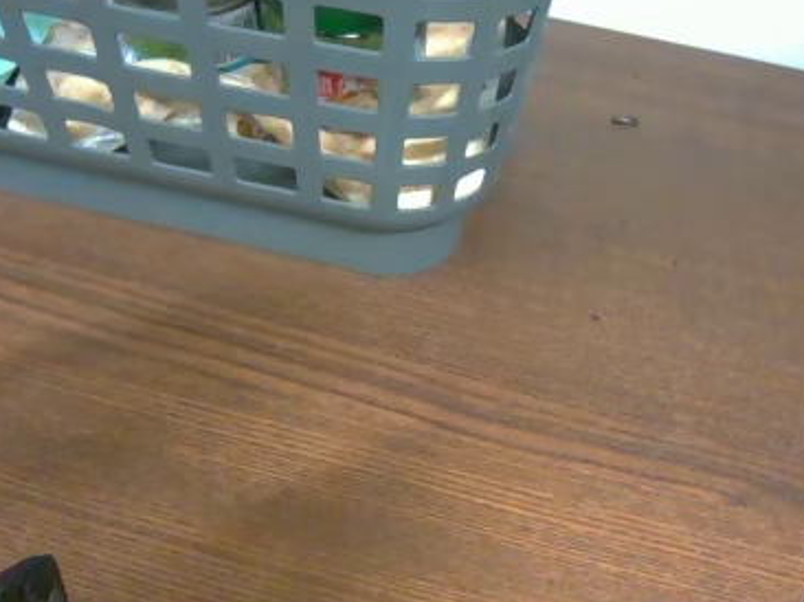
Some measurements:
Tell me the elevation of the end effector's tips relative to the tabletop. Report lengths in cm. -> Around 13.3 centimeters.
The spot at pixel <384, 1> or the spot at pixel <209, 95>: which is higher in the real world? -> The spot at pixel <384, 1>.
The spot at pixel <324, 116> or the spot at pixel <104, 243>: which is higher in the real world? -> The spot at pixel <324, 116>.
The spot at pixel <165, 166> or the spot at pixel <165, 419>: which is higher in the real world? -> The spot at pixel <165, 166>.
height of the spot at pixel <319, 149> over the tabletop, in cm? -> Around 6.7 centimeters.
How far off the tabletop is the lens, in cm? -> Around 22.5 centimeters.
